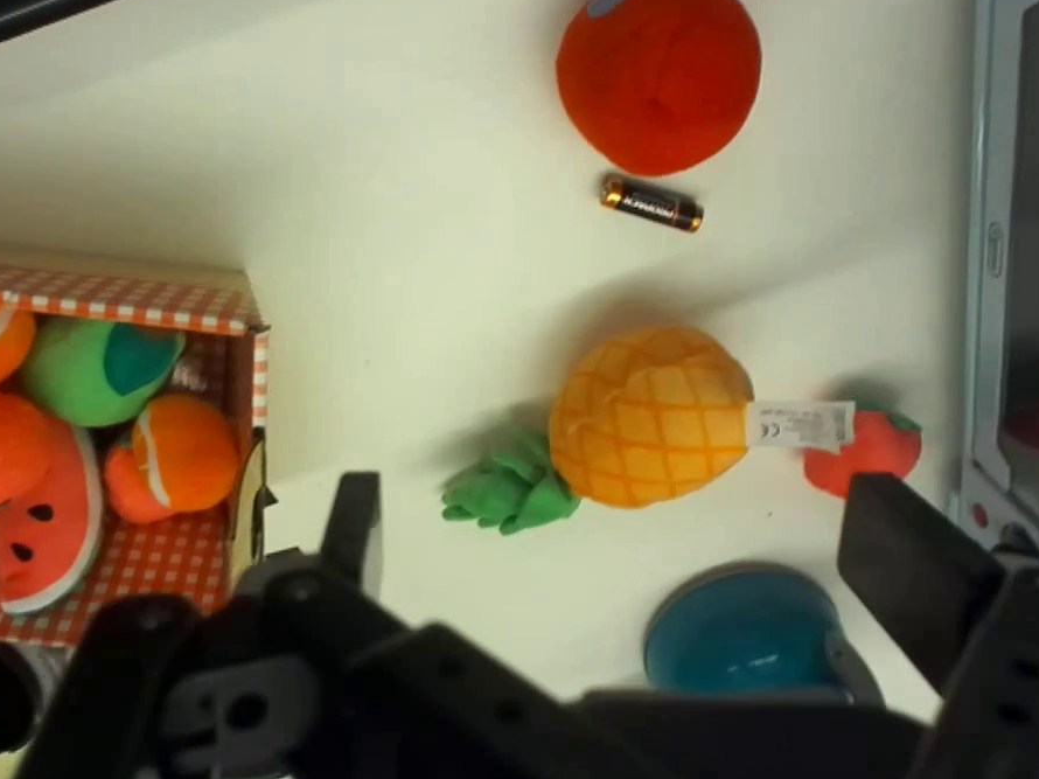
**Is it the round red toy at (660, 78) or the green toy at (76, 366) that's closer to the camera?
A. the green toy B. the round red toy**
B.

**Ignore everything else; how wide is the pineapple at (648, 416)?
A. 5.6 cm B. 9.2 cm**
B.

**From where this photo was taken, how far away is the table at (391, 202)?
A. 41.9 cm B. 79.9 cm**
A.

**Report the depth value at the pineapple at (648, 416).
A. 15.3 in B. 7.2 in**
A.

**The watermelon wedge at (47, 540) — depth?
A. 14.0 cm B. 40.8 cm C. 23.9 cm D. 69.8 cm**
B.

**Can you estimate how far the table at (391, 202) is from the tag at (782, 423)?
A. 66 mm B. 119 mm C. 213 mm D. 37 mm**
C.

